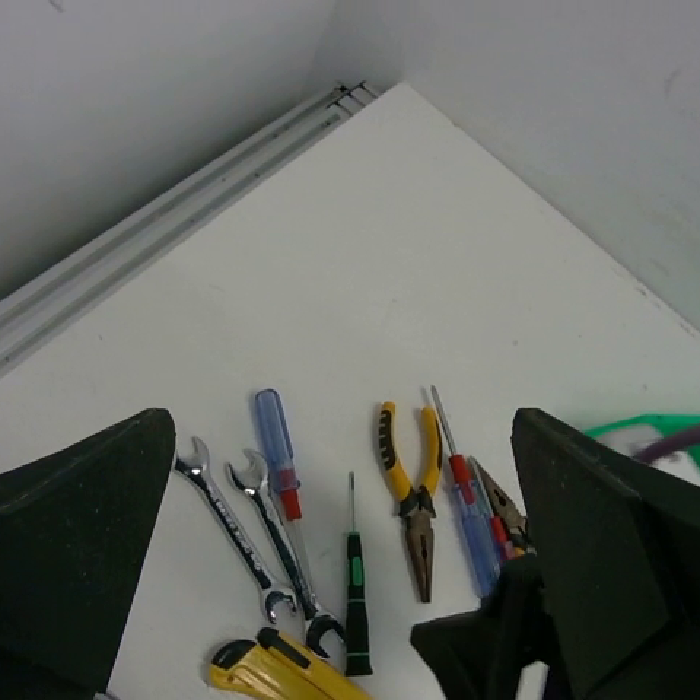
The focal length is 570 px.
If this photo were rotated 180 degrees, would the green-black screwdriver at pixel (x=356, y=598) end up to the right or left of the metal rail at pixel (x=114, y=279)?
left
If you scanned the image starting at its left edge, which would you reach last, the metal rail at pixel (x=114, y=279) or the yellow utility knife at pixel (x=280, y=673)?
the yellow utility knife
